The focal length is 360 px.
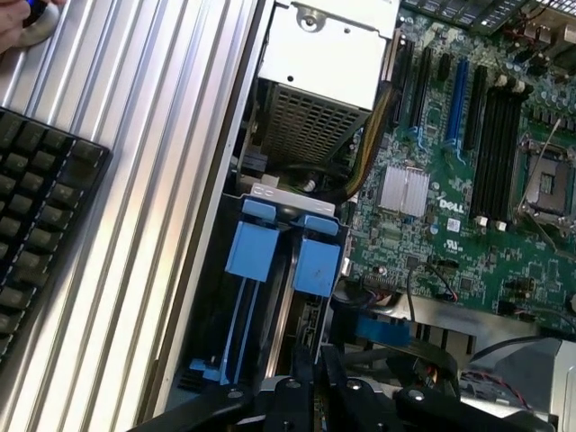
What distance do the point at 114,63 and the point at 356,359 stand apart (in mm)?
330

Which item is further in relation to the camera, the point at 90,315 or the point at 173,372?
the point at 90,315

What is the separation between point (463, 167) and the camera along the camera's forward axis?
0.35 m

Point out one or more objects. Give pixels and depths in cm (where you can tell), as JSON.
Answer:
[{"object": "black keyboard", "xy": [36, 217], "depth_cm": 27.3}, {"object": "cage", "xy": [274, 191], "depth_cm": 17.9}, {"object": "blue connector", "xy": [387, 328]}]

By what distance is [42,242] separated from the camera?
269 millimetres

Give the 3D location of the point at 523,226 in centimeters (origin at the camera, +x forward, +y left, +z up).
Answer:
(35.1, -23.6, -0.6)

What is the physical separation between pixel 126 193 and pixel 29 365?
16.3cm

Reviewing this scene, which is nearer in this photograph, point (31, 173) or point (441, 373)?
point (441, 373)

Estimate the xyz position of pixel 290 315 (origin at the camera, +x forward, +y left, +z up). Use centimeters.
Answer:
(17.9, -0.1, -4.8)

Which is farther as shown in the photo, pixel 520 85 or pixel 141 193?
pixel 520 85

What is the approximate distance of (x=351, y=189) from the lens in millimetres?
252

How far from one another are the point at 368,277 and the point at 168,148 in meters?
0.22

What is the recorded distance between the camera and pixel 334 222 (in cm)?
17.5

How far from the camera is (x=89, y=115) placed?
1.049 feet

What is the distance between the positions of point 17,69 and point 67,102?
5.1 cm

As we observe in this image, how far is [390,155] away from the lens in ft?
1.11

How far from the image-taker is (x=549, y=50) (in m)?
0.37

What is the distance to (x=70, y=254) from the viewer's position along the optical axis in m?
0.30
